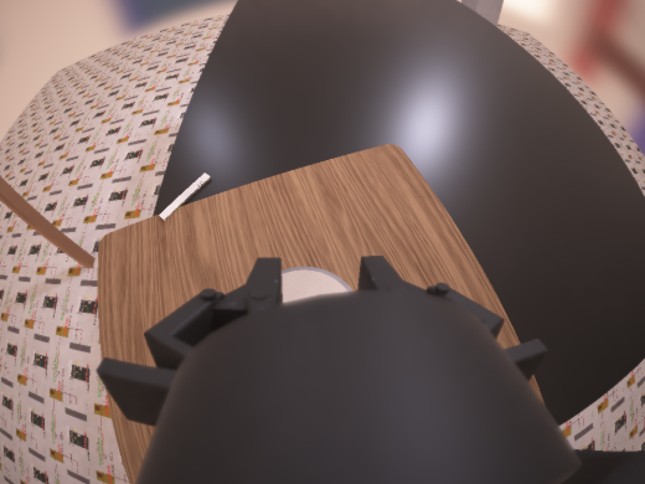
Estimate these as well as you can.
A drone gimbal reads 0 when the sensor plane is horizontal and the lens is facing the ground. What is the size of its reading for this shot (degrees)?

27 deg

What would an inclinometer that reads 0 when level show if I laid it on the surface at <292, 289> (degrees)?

0 deg

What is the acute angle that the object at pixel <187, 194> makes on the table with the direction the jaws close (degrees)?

51 deg

